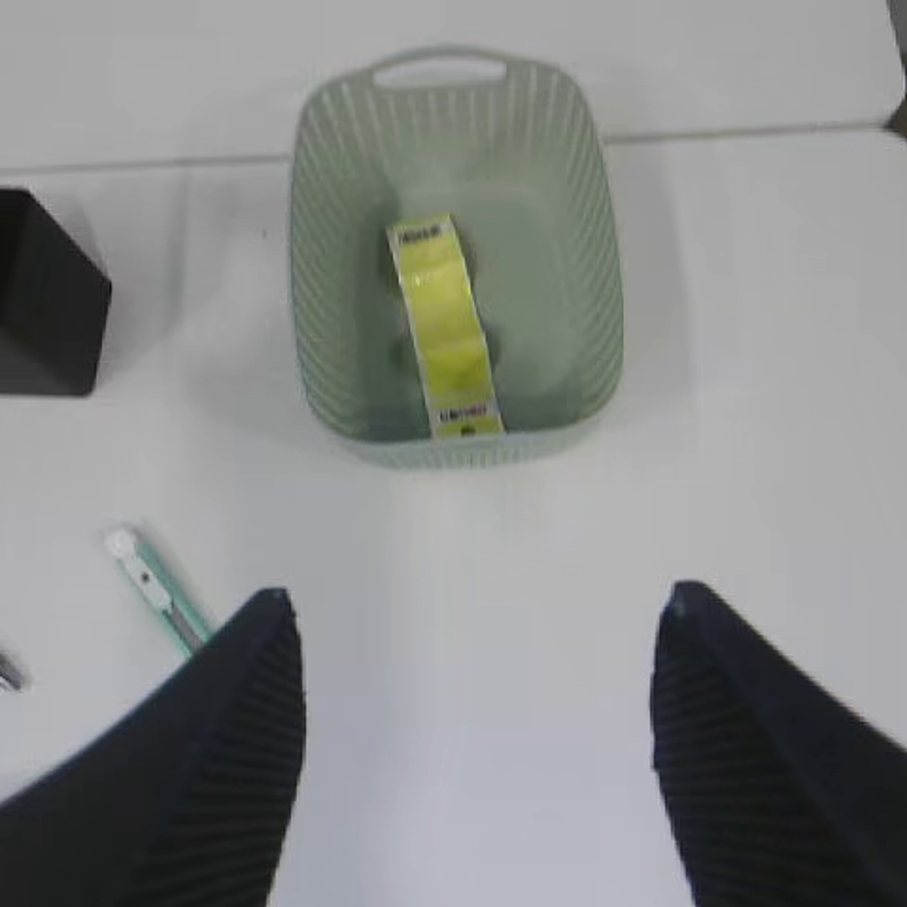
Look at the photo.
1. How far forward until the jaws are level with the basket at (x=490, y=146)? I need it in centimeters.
44.5 cm.
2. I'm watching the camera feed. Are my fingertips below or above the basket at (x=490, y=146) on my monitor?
Below.
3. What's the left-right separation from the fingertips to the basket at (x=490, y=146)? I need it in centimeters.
Right by 2.0 cm.
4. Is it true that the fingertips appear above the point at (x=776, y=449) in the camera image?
No.
